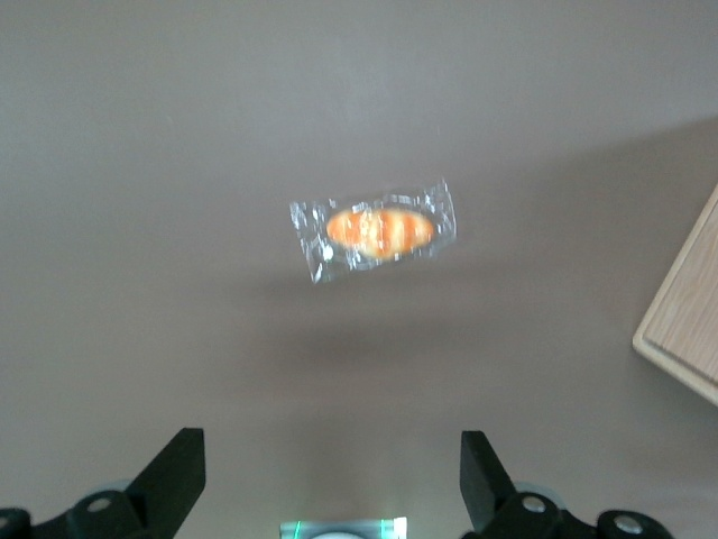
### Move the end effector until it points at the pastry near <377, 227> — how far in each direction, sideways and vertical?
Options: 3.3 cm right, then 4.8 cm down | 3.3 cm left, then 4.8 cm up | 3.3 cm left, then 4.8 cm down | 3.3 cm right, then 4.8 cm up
3.3 cm right, then 4.8 cm up

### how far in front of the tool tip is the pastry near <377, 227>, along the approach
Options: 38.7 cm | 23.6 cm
38.7 cm

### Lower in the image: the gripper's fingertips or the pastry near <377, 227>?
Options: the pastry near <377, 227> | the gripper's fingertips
the gripper's fingertips

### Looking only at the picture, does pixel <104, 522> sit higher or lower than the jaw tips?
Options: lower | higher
lower

